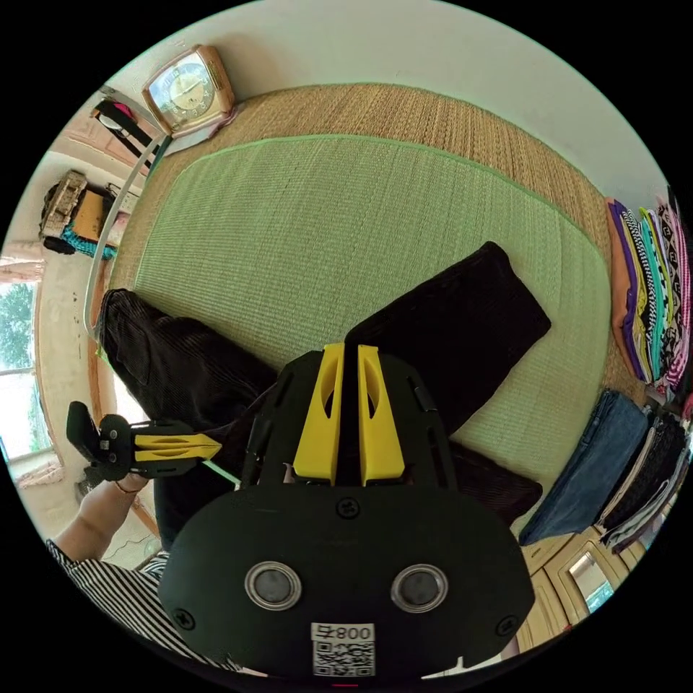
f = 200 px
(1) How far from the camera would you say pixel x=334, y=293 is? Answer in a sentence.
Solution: Pixel x=334, y=293 sits 290 mm from the camera.
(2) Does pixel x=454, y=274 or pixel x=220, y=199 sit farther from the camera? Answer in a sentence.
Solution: Of pixel x=454, y=274 and pixel x=220, y=199, the more distant from the viewpoint is pixel x=220, y=199.
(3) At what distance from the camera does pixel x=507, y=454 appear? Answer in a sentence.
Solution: The z-distance from the camera to pixel x=507, y=454 is 263 mm.
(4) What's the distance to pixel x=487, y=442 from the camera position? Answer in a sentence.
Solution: In this image, the depth of pixel x=487, y=442 is roughly 268 mm.
